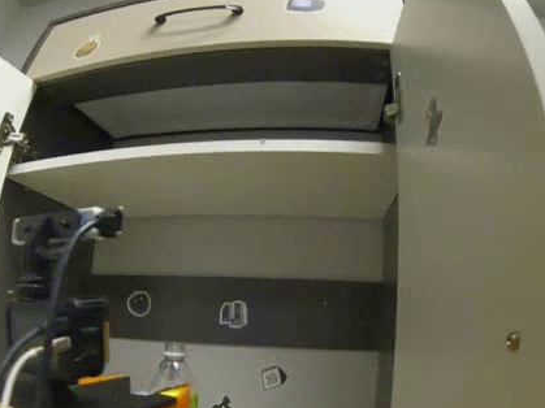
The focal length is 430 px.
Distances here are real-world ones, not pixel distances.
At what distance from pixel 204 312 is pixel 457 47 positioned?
0.53 metres

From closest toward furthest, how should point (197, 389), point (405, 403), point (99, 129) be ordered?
1. point (405, 403)
2. point (197, 389)
3. point (99, 129)

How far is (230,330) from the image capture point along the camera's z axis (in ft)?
1.94

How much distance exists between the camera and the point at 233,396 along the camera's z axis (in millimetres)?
553

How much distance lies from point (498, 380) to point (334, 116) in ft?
1.95

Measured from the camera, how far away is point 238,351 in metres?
0.58

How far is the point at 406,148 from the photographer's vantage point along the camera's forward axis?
37.5 cm

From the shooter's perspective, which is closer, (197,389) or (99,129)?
(197,389)

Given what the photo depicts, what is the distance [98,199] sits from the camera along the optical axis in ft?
1.96

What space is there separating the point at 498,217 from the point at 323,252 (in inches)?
18.32

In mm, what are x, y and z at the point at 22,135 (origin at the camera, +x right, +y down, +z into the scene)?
(-330, -129, 488)

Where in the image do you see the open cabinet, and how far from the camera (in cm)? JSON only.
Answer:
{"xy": [233, 178], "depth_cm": 51.8}

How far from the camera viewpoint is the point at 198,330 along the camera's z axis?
23.53 inches

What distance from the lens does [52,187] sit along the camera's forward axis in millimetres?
542

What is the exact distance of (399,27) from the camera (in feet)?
1.38

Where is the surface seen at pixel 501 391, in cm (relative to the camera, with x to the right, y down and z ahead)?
(9.1, 7.8, 12.8)

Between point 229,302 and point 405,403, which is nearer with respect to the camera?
point 405,403

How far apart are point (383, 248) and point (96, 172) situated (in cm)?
42.0
